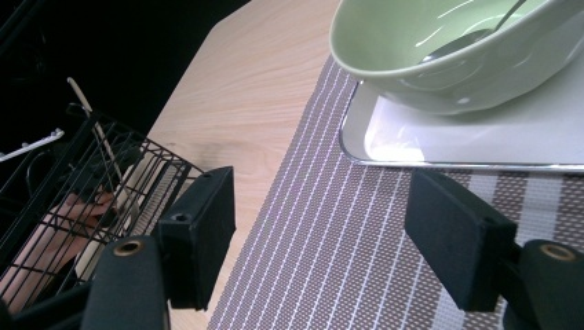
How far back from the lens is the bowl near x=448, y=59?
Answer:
About 10.5cm
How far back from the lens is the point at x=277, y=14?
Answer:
About 45.9cm
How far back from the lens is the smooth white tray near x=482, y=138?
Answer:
About 15.1cm
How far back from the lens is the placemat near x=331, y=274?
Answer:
About 17.6cm
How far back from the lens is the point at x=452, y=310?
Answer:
About 12.7cm
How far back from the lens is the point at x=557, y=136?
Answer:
About 12.9cm
